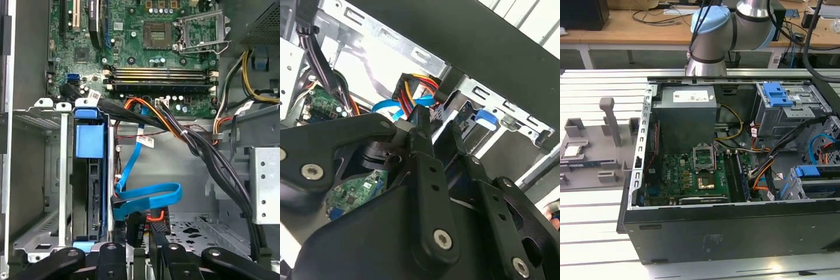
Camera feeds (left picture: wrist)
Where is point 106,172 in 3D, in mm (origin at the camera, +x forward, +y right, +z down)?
(193, -28, 27)

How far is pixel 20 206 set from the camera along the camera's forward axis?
0.228 meters

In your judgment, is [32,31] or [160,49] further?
[160,49]

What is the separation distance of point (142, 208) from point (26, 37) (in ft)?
0.691

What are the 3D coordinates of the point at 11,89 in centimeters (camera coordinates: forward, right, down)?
(17.0, -9.9, -3.8)

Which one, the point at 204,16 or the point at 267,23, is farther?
the point at 204,16

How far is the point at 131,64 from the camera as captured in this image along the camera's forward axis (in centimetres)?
33.3

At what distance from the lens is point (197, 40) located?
1.126ft

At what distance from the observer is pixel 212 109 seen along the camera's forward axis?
339mm

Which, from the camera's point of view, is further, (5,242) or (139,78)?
(139,78)

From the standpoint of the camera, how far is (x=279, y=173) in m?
0.190

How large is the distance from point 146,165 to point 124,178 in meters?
0.083

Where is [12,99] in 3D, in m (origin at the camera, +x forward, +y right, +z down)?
(0.170, -0.098, -0.031)

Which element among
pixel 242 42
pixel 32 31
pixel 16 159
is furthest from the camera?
pixel 242 42

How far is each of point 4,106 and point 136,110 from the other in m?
0.171

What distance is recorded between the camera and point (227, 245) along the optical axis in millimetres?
235

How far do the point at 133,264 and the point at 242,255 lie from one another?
0.101 m

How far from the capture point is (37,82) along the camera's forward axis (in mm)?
278

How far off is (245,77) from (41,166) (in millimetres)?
303

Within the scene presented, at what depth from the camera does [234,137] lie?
27.3 centimetres

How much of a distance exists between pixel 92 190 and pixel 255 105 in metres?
0.198

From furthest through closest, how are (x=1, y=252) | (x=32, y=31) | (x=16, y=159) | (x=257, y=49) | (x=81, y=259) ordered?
(x=257, y=49)
(x=32, y=31)
(x=16, y=159)
(x=1, y=252)
(x=81, y=259)

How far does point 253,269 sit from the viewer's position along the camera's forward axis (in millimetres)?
102
